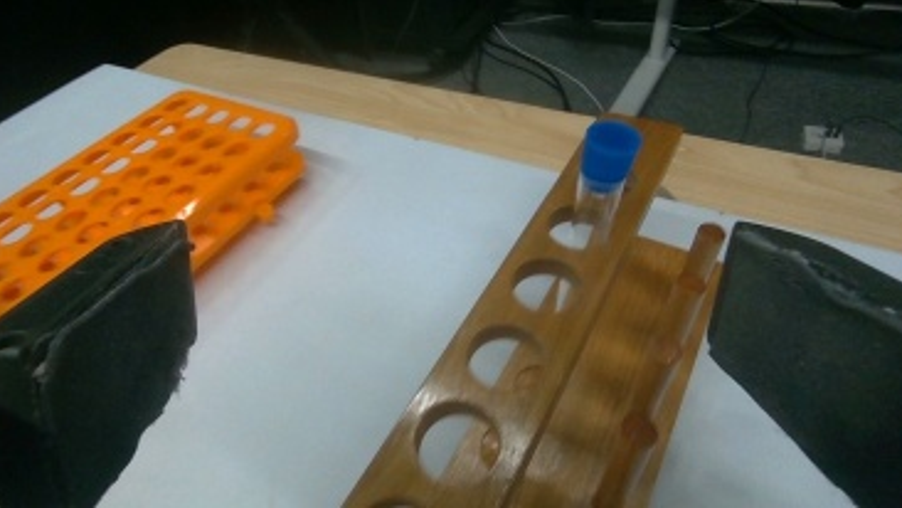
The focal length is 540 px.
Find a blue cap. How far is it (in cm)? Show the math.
Position in the image: (612, 136)
Edges: (606, 183), (616, 122)
Size in pixels = √((616 - 606)² + (183 - 122)²) = 62 px
Actual size ≈ 1.9 cm
Depth = focal length × actual size / size in pixels = 540 × 1.9 / 62 = 16.5 cm
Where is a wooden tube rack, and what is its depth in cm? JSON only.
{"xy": [595, 307], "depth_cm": 16.8}
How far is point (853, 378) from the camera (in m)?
0.06
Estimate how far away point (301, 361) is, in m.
0.27
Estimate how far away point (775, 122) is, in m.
1.33
